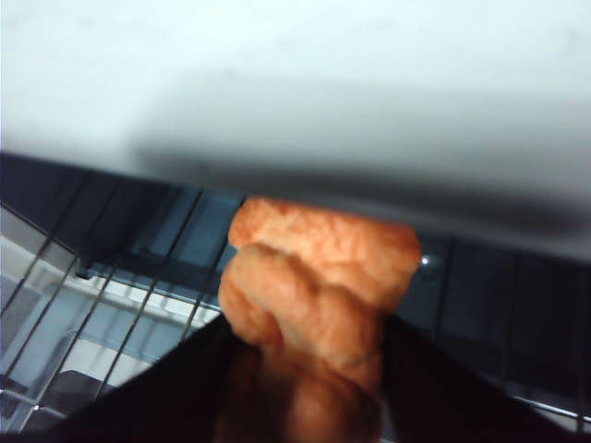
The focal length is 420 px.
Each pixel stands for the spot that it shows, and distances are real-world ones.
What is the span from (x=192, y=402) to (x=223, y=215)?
0.591 ft

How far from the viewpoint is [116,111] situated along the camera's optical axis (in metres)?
0.075

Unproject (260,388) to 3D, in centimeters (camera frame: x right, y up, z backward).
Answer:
(-1.0, -4.0, -9.8)

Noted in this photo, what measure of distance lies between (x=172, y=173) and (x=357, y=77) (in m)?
0.048

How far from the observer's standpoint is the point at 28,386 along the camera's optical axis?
210mm

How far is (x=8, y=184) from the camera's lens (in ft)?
0.596

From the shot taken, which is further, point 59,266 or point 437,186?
point 59,266

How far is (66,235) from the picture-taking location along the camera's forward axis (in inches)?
8.40

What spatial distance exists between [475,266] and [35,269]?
0.735ft

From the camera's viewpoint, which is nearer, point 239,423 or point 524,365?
point 239,423

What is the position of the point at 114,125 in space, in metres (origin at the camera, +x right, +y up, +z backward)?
(-0.035, 0.018, -0.078)

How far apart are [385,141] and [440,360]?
0.171 ft

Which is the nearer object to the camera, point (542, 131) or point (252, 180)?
point (542, 131)

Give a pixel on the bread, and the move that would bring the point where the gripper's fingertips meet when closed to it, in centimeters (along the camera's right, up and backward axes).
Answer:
(319,278), offset (0.3, 1.6, 2.8)

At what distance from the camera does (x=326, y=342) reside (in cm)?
9.1

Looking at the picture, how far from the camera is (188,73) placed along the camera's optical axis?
6.2 cm

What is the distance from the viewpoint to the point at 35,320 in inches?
9.05

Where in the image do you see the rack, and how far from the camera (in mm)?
(112, 305), 224 mm

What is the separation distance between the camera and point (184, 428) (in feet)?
0.276
